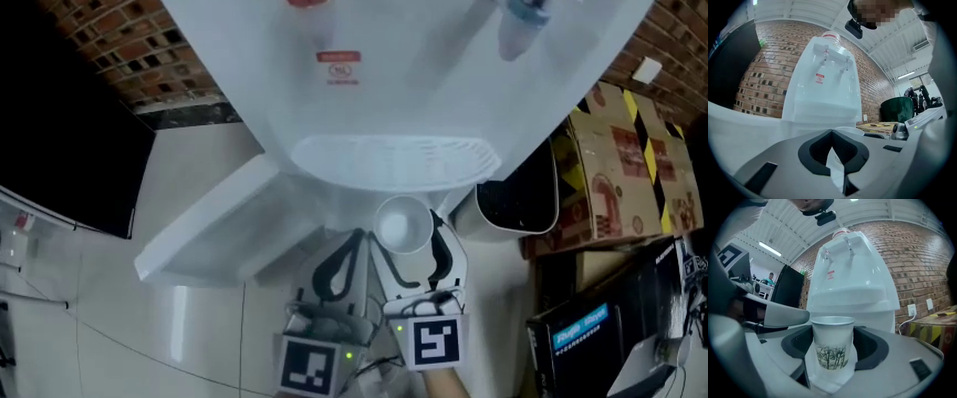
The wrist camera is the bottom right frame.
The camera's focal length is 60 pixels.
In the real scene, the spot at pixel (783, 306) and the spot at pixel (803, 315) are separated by 3.9 cm, point to point.
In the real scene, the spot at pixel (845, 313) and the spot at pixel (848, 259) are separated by 21.4 cm, point to point.
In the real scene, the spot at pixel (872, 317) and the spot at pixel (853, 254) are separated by 24.7 cm, point to point.
